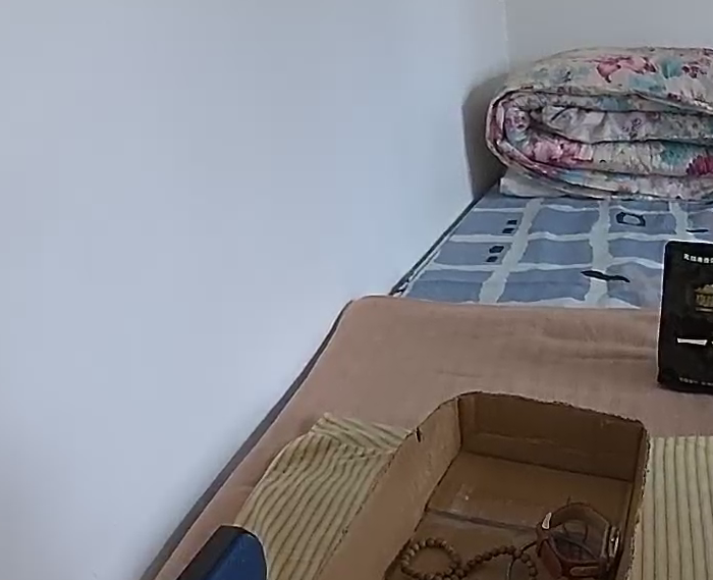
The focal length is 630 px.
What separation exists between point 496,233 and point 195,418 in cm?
75.7

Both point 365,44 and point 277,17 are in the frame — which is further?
point 365,44

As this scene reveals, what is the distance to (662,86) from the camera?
1.122 meters

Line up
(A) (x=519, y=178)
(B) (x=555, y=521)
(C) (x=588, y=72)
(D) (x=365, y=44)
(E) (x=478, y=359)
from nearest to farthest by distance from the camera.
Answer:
(B) (x=555, y=521) < (E) (x=478, y=359) < (D) (x=365, y=44) < (C) (x=588, y=72) < (A) (x=519, y=178)

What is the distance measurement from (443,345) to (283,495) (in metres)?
0.289

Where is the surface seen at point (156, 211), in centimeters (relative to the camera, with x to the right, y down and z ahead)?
(-17.0, -6.7, 50.7)

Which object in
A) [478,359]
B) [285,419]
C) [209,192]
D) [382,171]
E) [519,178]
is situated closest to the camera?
[209,192]

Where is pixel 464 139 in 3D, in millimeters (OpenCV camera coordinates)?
(223, -327, 1318)

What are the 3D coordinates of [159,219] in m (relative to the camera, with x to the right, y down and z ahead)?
(-0.168, -0.060, 0.510)

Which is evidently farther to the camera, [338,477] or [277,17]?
[277,17]

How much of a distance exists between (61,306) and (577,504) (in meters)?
0.396

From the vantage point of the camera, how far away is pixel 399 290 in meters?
0.964

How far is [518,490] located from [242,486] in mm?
246

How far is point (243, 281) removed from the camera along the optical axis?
2.063ft

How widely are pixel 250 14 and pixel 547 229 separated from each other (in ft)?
2.353

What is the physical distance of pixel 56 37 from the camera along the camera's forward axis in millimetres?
387

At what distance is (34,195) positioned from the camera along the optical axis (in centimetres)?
39.0

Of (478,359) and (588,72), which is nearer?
(478,359)

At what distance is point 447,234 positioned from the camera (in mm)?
1202

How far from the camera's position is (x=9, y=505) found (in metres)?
0.362

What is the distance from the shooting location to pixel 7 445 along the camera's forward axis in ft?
1.202

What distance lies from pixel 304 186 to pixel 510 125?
706 millimetres

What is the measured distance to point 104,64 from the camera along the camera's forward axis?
0.435 m
